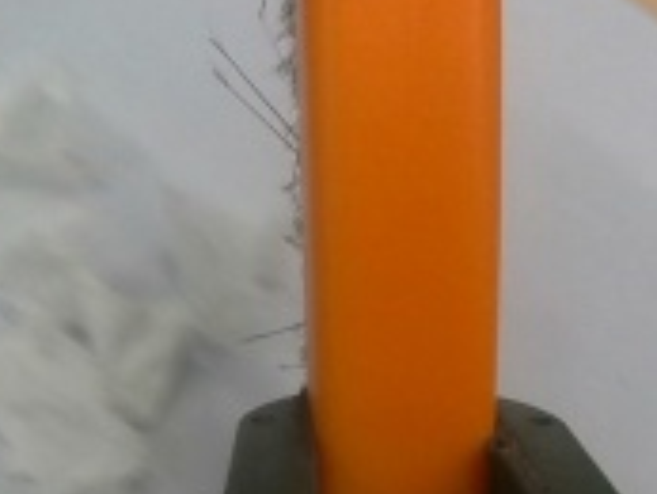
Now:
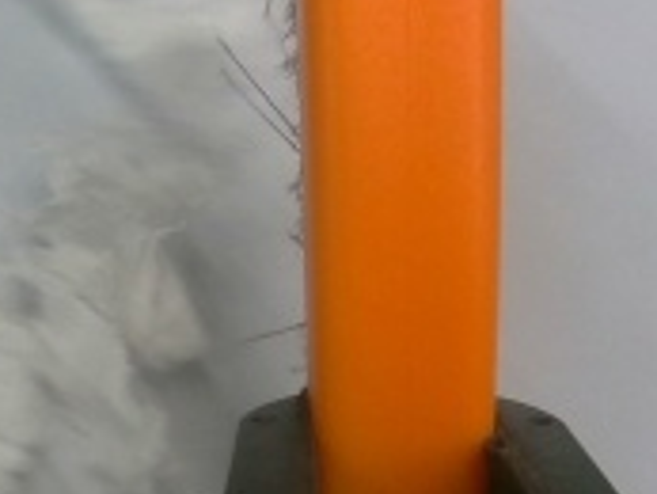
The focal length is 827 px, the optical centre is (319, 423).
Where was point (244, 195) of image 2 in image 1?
[77, 272]
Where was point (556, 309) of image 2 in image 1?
hidden
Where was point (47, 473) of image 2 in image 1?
out of view
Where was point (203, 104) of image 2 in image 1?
[35, 199]
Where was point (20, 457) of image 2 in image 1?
out of view
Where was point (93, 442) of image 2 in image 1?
out of view
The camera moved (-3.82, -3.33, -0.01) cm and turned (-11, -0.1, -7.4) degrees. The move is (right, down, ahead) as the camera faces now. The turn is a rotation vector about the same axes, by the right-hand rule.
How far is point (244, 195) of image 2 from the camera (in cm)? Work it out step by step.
Match in image 1: (77, 272)
Lens distortion: small
Without the rotation = (77, 272) rotated by (11, 0.1, 7.4) degrees = (97, 68)
Disparity in x = 97 - 244 = -147 px
Pixels from centre = 97 - 319 = -222 px
Depth = (focal length · move right - pixels from centre · move ahead) / disparity = (827 · (-3.82) - (-222) · (-0.01)) / (-147) = (-3159.14 - 2.22) / (-147) = -3161.36 / (-147) = 21.5 cm
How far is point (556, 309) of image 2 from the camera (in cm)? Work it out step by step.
Match in image 1: hidden, so can't triangulate
Estimated depth ≈ 22.2 cm
